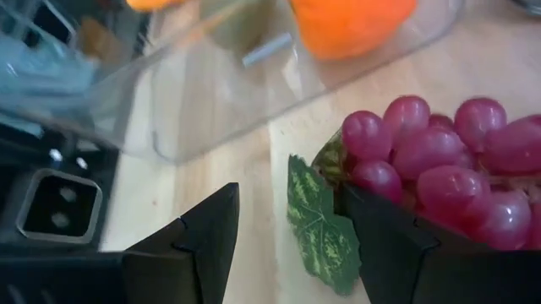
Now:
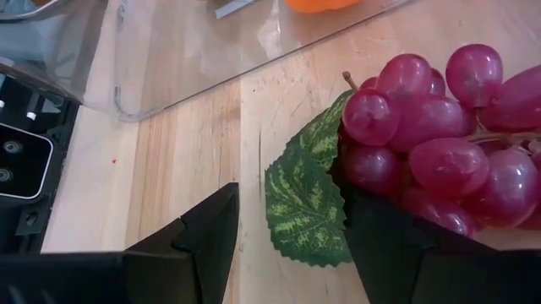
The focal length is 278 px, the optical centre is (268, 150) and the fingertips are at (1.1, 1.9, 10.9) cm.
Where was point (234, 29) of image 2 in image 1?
[261, 75]
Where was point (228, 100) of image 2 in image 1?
[258, 143]
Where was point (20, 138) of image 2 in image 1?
[73, 186]
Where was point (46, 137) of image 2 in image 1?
[93, 180]
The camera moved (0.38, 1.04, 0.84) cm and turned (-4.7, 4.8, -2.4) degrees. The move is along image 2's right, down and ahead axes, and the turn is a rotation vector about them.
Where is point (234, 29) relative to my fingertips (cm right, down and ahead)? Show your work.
Same point in image 1: (261, 75)
Lens distortion: small
Corrected for the turn = (261, 75) rotated by (4.7, -4.8, 2.4) degrees = (241, 49)
Shift in y = 49 - 29 = 20 px
Pixels from centre = 49 - 150 = -101 px
Depth = (focal length · move down - pixels from centre · move ahead) / shift = (278 · 1.04 - (-101) · 0.84) / 20 = (289.12 - (-84.84)) / 20 = 373.96 / 20 = 18.7 cm
Right of the camera ≈ -2.3 cm
Down from the camera ≈ -8.3 cm
From the fingertips = (right, down, depth) - fingertips = (-2.3, -8.3, 18.7) - (1.1, 1.9, 10.9) = (-3.4, -10.2, 7.8) cm
If I closed now, would that point be between the fingertips? no
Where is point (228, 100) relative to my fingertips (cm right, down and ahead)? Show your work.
Same point in image 1: (258, 143)
Lens distortion: small
Corrected for the turn = (258, 143) rotated by (4.7, -4.8, 2.4) degrees = (235, 119)
Shift in y = 119 - 100 = 19 px
Pixels from centre = 119 - 150 = -31 px
Depth = (focal length · move down - pixels from centre · move ahead) / shift = (278 · 1.04 - (-31) · 0.84) / 19 = (289.12 - (-26.04)) / 19 = 315.16 / 19 = 16.6 cm
Right of the camera = (x - centre x) · depth / focal length = (228 - 268) · 16.6 / 278 = -2.4 cm
Down from the camera = (y - centre y) · depth / focal length = (100 - 150) · 16.6 / 278 = -3.0 cm
From the fingertips = (right, down, depth) - fingertips = (-2.4, -3.0, 16.6) - (1.1, 1.9, 10.9) = (-3.5, -4.9, 5.7) cm
If I closed now, would that point be between the fingertips? no
